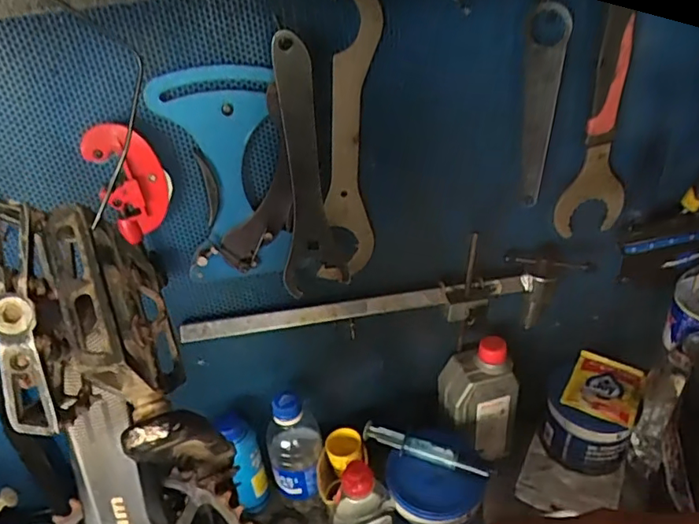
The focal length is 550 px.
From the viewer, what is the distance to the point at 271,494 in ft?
2.206

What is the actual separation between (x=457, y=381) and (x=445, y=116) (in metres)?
0.302

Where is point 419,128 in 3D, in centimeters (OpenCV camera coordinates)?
(7.0, -13.3, 55.2)

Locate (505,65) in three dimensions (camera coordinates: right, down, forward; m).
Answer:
(0.134, -0.168, 0.473)

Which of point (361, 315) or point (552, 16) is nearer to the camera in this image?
point (552, 16)

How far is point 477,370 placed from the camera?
2.020 ft

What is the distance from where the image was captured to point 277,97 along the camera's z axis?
45.5 centimetres

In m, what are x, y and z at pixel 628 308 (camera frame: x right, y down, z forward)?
(0.341, 0.057, 0.674)

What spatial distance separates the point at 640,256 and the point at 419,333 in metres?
0.253

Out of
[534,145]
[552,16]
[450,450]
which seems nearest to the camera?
[552,16]

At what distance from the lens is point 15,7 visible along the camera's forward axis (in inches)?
16.02

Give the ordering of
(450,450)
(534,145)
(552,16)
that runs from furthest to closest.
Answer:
(450,450) → (534,145) → (552,16)

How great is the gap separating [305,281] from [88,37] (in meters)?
0.287

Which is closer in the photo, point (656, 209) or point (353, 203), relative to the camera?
point (353, 203)

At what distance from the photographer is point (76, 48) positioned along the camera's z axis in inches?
16.56

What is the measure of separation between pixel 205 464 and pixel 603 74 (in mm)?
474

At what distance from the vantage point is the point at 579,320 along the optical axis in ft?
2.220

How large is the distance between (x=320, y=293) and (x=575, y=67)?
318 millimetres

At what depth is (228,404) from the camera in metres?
0.637

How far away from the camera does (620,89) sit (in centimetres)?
51.9

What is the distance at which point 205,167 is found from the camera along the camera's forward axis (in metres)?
0.478

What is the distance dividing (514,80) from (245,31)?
0.254m

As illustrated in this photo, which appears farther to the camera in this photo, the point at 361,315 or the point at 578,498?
the point at 578,498
